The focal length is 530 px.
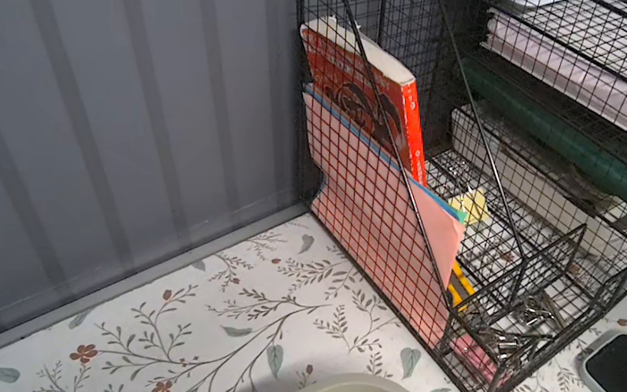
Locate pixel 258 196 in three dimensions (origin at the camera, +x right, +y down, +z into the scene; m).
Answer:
(-0.054, 0.003, 0.602)

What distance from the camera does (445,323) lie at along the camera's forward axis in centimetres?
42.3

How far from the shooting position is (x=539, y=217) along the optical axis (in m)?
0.575

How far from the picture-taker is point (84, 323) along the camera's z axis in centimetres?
49.6

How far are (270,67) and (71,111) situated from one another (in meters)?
0.168

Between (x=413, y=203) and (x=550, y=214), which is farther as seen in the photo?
(x=550, y=214)

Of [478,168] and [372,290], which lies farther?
[478,168]

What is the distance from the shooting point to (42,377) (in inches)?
18.08

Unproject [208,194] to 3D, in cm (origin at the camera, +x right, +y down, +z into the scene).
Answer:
(-10.0, 0.1, 56.4)

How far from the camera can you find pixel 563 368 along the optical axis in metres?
0.449

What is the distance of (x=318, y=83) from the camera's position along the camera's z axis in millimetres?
508

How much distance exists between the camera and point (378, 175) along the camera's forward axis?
44.9cm

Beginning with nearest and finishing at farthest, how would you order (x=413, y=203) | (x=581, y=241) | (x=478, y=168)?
(x=413, y=203) → (x=581, y=241) → (x=478, y=168)

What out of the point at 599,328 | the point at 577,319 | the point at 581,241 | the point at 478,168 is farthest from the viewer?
the point at 478,168

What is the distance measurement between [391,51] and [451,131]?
0.151 metres

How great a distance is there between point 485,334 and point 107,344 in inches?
12.86

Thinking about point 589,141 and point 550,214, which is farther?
point 550,214

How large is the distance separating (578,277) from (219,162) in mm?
388

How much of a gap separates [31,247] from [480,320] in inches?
15.61

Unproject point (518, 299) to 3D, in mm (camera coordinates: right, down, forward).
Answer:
(206, 97, 498)

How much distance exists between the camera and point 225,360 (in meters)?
0.466

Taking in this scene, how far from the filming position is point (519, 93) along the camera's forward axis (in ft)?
1.797

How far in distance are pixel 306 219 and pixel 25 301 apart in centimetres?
26.4
